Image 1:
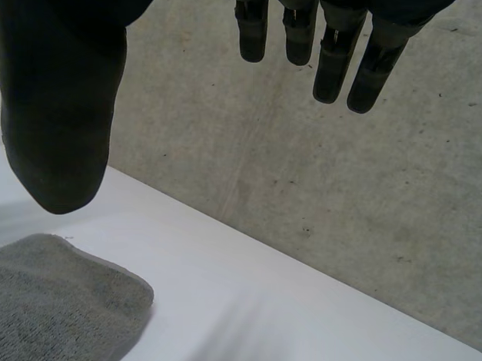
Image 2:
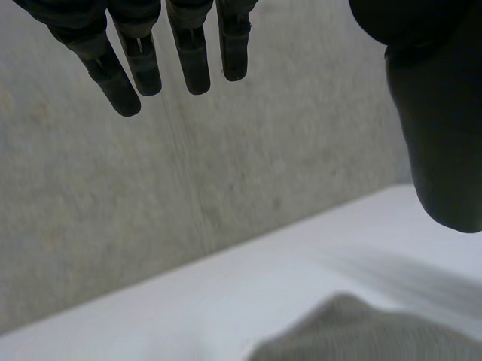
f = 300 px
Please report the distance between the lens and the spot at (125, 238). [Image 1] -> approx. 537 mm
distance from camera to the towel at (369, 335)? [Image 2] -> approx. 353 mm
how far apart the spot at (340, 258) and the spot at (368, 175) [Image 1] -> approx. 197 mm
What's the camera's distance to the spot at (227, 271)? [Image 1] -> approx. 559 mm
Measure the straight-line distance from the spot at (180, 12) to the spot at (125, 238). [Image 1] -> approx. 582 mm
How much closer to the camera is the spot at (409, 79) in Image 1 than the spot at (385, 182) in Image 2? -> 328 mm
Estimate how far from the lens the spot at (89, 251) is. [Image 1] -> approx. 468 mm
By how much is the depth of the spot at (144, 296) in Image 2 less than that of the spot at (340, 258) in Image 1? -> 96 mm
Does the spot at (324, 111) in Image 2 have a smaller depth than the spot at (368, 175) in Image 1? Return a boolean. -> false
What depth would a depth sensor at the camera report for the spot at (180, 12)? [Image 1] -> approx. 763 mm
